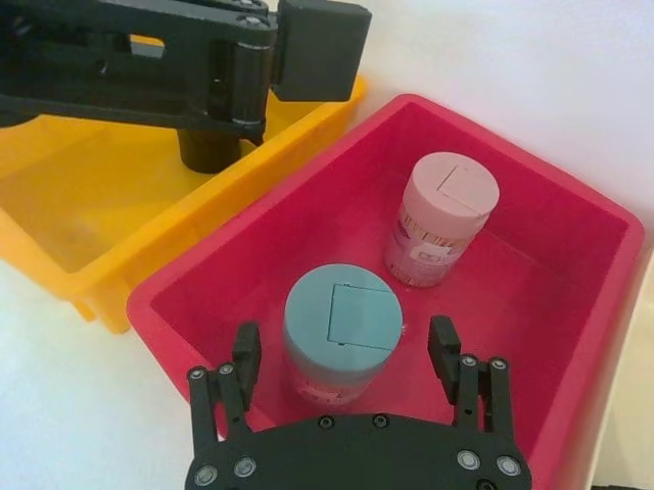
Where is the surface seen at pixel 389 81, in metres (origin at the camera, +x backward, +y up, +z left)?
(-0.307, 0.126, -0.048)

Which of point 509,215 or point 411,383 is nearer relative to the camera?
point 411,383

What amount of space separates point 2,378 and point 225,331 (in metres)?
0.119

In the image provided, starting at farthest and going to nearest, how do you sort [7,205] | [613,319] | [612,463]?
1. [7,205]
2. [612,463]
3. [613,319]

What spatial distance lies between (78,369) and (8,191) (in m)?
0.152

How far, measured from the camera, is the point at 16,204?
27.8cm

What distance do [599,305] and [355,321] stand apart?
0.426 feet

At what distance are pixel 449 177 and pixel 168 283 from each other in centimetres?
15.8

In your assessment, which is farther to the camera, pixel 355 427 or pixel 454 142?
pixel 454 142

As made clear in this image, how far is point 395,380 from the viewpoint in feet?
0.782

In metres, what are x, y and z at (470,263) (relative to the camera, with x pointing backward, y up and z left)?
(-0.293, -0.014, -0.104)

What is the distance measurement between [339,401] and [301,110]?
242 millimetres

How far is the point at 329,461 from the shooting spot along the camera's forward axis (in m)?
0.100

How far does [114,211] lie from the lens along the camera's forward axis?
0.284 meters

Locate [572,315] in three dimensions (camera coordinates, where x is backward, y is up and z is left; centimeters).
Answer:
(-22.7, -4.0, -13.9)

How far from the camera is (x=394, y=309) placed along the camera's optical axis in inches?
6.74

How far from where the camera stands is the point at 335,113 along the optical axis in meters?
0.269

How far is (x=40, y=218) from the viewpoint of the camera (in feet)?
0.899

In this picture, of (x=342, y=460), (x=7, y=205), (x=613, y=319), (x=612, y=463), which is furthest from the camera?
(x=7, y=205)

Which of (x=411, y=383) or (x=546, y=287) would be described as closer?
(x=411, y=383)

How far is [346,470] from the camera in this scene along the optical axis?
98 millimetres

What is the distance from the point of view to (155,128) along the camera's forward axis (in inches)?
13.27

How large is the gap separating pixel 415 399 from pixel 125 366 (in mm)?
167
